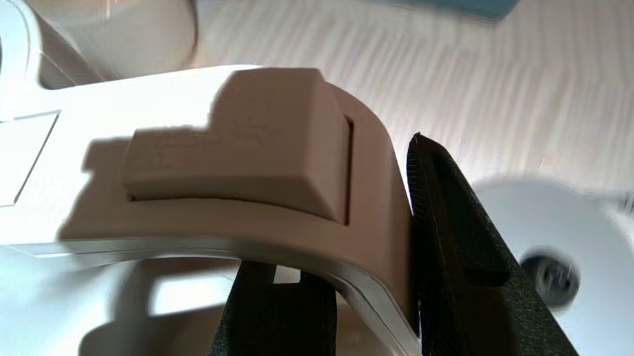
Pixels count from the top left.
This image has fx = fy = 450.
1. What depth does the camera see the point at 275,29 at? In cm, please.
34.7 cm
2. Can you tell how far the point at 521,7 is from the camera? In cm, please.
35.2 cm
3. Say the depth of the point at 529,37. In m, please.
0.344 m
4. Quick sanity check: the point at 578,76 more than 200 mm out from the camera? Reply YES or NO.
YES
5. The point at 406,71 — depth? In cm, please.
33.4 cm
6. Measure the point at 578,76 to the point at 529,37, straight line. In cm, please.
4.9 cm
